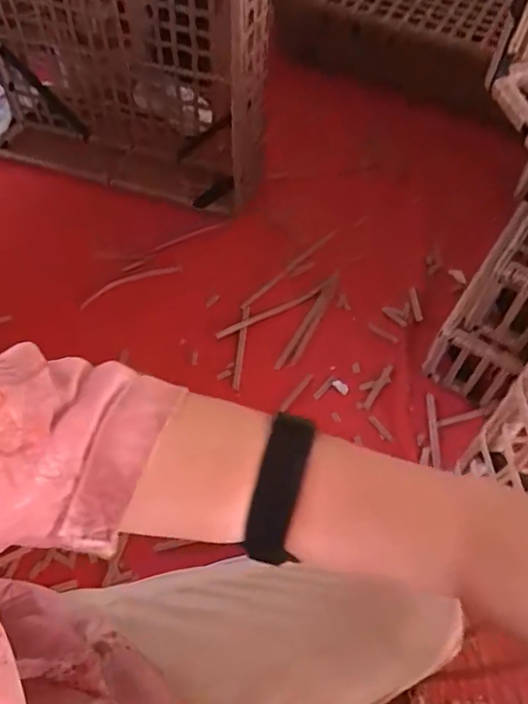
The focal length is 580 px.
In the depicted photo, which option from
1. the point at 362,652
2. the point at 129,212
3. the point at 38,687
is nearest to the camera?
the point at 38,687

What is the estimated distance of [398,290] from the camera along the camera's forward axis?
1184 mm

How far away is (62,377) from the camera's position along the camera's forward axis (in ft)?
0.911

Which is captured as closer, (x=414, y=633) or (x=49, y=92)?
(x=414, y=633)

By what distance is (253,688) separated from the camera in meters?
0.364

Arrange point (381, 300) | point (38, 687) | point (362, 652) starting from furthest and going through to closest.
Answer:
point (381, 300)
point (362, 652)
point (38, 687)

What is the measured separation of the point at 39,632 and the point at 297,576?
0.182 m

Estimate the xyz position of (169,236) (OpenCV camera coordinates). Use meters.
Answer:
(-0.211, -0.236, 1.249)

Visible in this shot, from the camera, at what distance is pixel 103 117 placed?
1.373 m

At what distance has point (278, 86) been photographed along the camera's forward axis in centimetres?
155.5

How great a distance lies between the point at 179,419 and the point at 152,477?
31mm

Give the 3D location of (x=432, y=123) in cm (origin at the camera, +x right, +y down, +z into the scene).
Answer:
(38.5, -52.5, 149.0)

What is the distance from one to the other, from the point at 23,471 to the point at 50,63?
130.8 centimetres

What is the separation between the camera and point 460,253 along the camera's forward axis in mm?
1237

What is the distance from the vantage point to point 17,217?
1328 mm

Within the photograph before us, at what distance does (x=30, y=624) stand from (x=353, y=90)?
1.482 metres

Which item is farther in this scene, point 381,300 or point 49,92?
point 49,92

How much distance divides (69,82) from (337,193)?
0.647 meters

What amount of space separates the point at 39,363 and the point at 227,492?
112 millimetres

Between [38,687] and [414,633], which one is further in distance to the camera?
[414,633]

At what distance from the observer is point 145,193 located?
4.302 feet

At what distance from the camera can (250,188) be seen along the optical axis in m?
1.274

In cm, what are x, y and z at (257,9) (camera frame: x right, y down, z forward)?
(-2.0, -54.2, 100.2)
